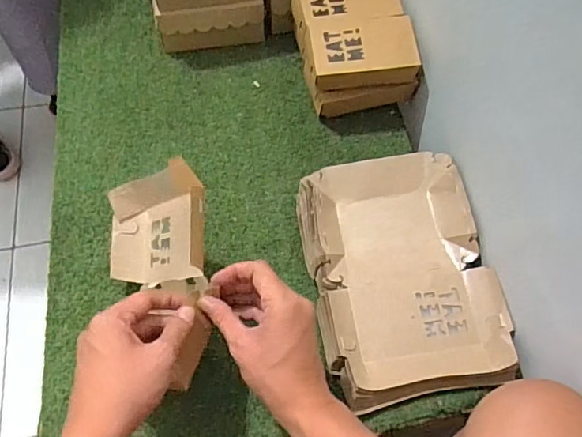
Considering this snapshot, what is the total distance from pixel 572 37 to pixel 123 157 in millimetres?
579

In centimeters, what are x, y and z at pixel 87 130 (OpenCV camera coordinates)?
(-30.0, -12.9, 78.8)

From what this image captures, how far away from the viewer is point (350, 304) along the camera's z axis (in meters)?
0.639

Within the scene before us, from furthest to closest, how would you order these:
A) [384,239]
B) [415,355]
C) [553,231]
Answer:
[384,239]
[415,355]
[553,231]

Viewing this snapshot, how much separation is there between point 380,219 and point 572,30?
31.5 cm

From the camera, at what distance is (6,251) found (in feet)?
3.870

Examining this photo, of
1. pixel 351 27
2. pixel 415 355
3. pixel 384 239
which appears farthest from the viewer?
pixel 351 27

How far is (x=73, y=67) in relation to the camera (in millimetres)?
856

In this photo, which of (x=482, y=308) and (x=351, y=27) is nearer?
(x=482, y=308)

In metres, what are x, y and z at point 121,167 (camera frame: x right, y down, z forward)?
(-0.241, -0.073, 0.758)

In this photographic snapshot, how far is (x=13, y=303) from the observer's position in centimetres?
112.0

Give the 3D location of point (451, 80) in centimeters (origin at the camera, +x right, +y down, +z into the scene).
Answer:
(20.8, -17.9, 69.0)

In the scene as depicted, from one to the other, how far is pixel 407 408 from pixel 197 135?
47.3cm

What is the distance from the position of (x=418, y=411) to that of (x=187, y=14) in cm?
65.9

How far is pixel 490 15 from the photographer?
0.582 metres

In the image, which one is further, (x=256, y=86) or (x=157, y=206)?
(x=256, y=86)

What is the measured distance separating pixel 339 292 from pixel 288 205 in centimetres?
15.2

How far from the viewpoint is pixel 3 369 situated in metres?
1.053

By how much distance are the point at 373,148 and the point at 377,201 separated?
0.368 ft

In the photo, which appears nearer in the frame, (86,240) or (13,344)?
(86,240)

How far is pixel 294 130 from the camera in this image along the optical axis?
79.8 cm

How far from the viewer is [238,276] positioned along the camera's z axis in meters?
0.507

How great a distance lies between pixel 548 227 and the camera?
1.687 feet
